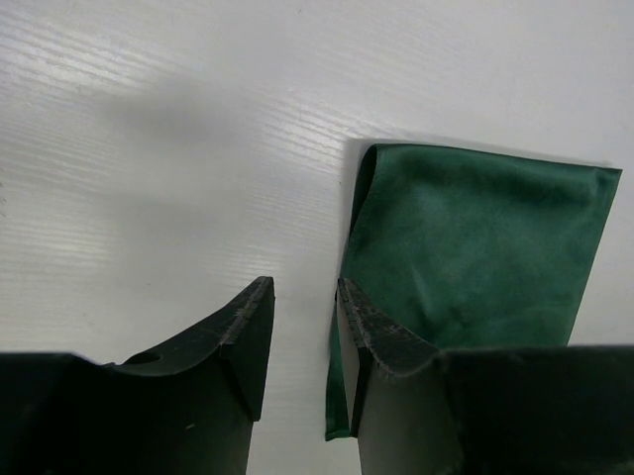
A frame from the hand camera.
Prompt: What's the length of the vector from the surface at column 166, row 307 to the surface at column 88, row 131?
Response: around 4.2 in

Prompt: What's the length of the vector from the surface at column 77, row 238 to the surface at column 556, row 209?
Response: around 14.1 in

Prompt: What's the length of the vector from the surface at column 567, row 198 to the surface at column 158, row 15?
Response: around 13.1 in

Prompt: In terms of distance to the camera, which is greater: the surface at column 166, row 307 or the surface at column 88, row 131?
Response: the surface at column 166, row 307

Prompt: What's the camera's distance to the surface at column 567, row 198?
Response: around 13.0 in

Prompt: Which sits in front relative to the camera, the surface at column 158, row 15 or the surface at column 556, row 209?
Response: the surface at column 158, row 15

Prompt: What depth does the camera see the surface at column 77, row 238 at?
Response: around 8.1 in

